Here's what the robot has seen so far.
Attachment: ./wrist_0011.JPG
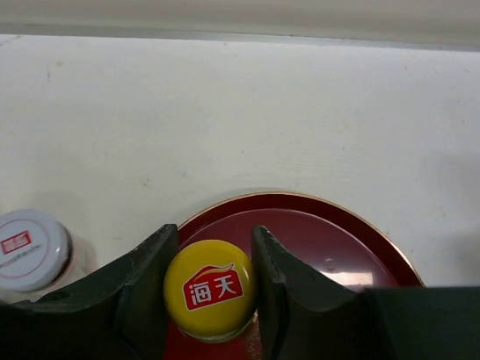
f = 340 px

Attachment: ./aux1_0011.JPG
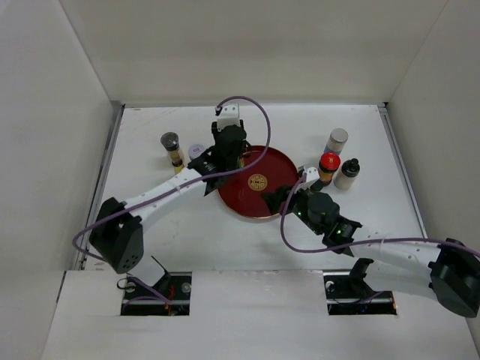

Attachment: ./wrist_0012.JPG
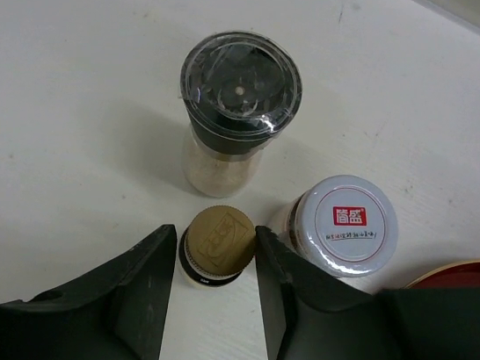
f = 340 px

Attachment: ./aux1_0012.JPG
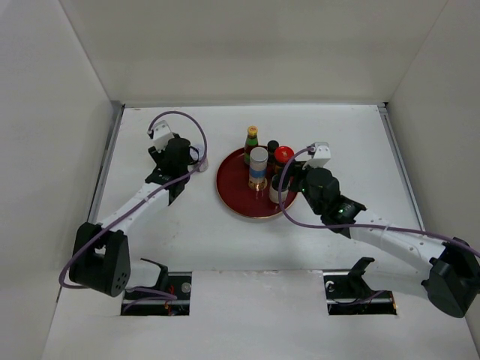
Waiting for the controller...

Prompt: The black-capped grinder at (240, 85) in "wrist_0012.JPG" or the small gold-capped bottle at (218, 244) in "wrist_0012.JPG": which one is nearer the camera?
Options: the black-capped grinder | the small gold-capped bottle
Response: the small gold-capped bottle

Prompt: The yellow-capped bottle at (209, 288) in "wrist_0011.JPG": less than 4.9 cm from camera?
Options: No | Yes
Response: No

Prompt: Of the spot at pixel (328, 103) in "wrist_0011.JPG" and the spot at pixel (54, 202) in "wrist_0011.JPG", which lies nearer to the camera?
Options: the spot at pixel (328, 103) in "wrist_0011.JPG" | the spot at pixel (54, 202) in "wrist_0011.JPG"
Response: the spot at pixel (54, 202) in "wrist_0011.JPG"

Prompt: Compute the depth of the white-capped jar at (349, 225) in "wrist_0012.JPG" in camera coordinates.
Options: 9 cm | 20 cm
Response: 20 cm

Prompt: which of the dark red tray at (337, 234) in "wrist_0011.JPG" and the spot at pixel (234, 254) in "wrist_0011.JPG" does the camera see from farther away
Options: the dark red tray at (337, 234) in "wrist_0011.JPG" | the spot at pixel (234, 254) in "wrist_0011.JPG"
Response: the dark red tray at (337, 234) in "wrist_0011.JPG"

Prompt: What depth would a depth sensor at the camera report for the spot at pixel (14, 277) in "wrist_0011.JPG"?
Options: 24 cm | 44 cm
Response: 24 cm

